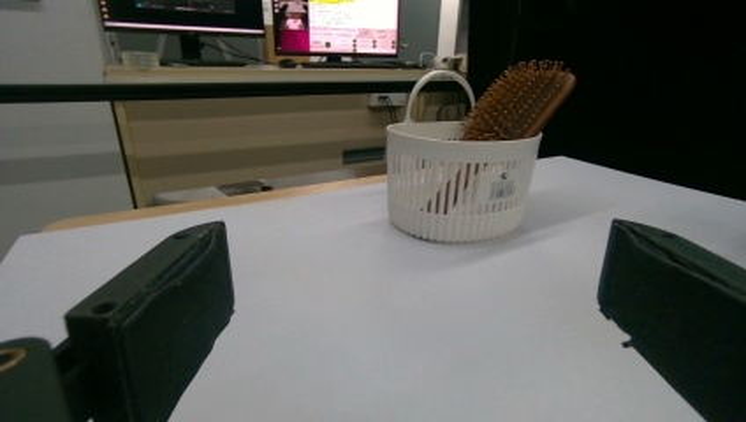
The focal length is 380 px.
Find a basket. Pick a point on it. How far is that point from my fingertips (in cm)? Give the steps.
Where the fingertips would meet: pixel (406, 236), depth ≈ 11.4 cm
Basket: pixel (460, 181), depth ≈ 34.5 cm
Forward = object depth - fingertip depth = 34.5 - 11.4 = 23.1 cm
Right of the fingertips ≈ 6.8 cm
Down from the fingertips ≈ -3.4 cm
Distance = √(forward² + right² + down²) = √(23.1² + 6.8² + (-3.4)²) = 24.3 cm
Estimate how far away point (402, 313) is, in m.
0.269
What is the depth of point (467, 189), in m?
0.347
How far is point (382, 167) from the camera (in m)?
1.790
